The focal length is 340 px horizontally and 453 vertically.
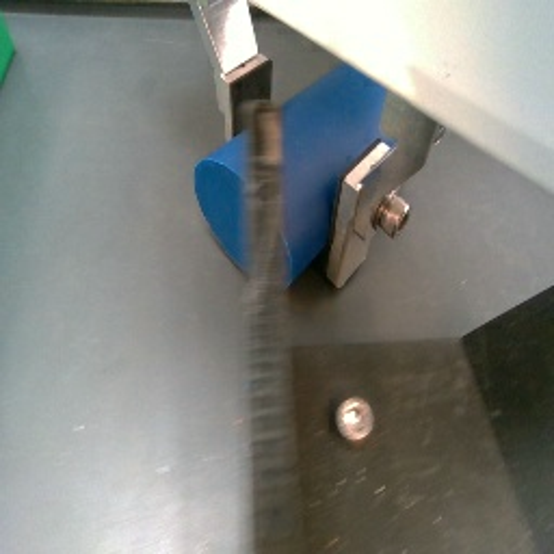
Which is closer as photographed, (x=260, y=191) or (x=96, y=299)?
(x=260, y=191)

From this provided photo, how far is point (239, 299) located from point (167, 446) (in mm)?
48

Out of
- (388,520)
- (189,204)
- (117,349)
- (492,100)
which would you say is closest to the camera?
(492,100)

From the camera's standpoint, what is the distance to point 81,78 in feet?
0.663

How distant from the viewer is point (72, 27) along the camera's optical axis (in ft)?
0.758

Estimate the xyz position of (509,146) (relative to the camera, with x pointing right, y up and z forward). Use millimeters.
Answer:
(45, 19, 63)

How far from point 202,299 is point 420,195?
0.370 feet

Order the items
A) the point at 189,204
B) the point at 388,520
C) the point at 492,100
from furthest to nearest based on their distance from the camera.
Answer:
the point at 189,204, the point at 388,520, the point at 492,100

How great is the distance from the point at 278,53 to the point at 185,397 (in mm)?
185

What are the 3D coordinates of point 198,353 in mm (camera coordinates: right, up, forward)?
(-26, -20, 122)

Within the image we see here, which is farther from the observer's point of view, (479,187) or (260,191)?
(479,187)

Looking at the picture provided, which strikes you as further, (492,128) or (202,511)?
(202,511)

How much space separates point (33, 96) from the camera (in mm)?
191

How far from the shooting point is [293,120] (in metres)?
0.127

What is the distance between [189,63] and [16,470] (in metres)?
0.187

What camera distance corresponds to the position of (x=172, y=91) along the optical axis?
0.199 metres

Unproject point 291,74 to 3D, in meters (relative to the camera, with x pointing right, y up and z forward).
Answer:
(0.013, 0.098, 0.214)

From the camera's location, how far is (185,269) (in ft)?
0.456

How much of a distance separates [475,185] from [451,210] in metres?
0.024

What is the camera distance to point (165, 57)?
217 millimetres

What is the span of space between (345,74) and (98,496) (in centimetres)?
14.9

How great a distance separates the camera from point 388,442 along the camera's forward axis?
103 mm

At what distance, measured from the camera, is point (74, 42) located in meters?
0.222
